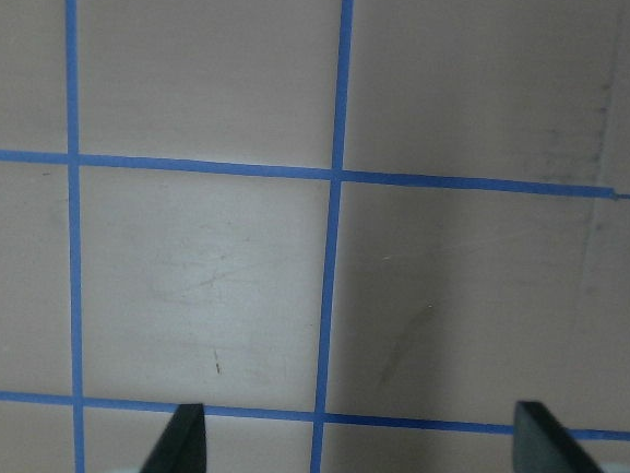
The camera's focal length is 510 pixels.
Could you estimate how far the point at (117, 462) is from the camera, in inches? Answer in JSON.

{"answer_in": 20.5}

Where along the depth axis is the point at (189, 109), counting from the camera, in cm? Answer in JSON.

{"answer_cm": 45.2}

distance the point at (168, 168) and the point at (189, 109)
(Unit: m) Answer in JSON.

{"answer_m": 0.057}

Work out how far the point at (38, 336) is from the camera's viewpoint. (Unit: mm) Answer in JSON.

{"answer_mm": 499}

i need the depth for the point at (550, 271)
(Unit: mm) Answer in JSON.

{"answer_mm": 468}

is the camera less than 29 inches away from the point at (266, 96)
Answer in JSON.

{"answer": true}

